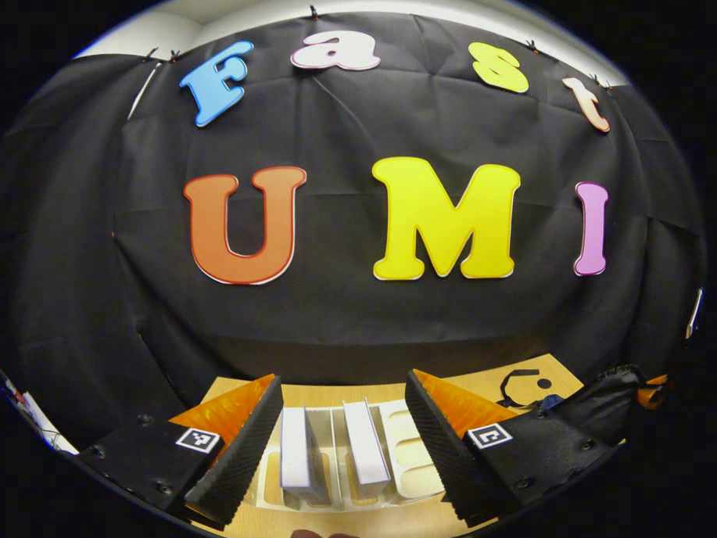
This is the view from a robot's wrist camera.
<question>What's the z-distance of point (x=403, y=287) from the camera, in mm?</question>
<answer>Somewhere near 541 mm.</answer>
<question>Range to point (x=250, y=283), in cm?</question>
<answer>Depth: 53.5 cm.</answer>
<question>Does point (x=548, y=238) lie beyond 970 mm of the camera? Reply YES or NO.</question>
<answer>NO</answer>
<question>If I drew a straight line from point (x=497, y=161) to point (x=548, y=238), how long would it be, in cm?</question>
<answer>About 24.5 cm apart.</answer>
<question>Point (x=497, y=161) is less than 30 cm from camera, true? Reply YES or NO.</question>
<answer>NO</answer>
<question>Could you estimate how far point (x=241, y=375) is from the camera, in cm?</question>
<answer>Close to 61.2 cm.</answer>
